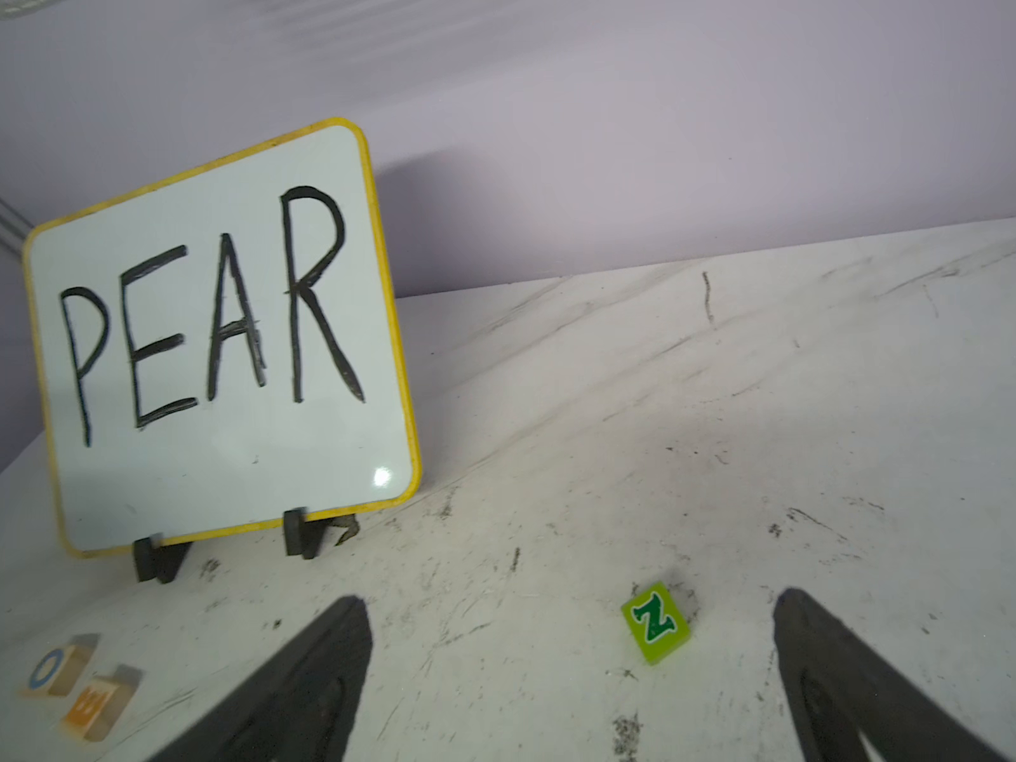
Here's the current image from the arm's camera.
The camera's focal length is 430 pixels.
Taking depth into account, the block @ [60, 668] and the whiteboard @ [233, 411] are 209 mm apart.
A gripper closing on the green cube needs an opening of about 29 mm.
